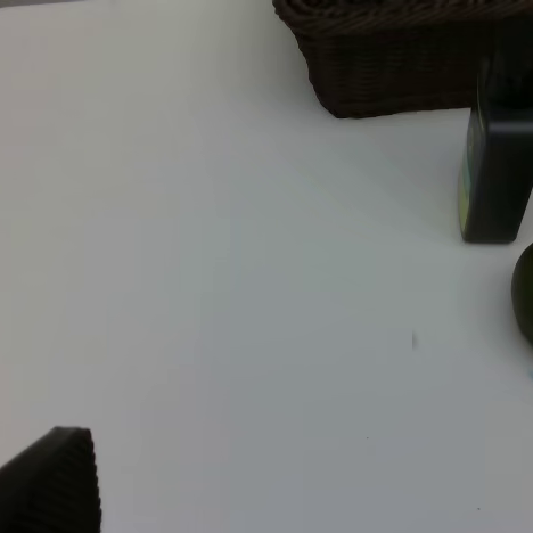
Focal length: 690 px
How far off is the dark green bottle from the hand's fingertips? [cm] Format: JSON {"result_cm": 28.6}
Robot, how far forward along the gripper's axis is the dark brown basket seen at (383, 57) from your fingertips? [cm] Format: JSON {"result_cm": 37.9}
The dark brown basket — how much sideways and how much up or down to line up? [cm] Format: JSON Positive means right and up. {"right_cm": 4.8, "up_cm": 3.0}
